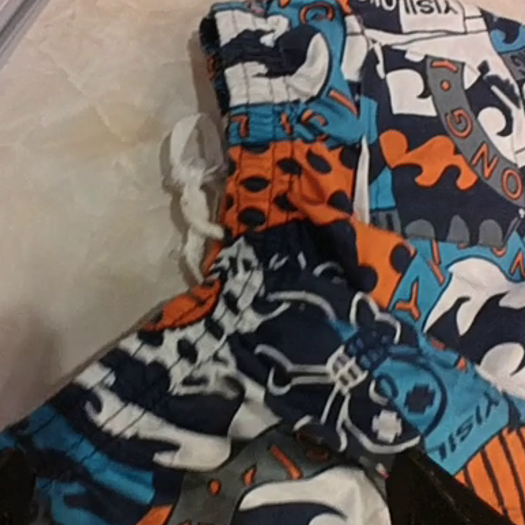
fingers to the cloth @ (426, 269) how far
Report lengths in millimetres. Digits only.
138
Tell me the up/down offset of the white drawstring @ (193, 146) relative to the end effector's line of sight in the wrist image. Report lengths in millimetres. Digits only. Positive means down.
-39
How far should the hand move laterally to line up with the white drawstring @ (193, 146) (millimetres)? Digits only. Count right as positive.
-7
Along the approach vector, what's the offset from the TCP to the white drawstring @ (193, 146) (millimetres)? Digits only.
144
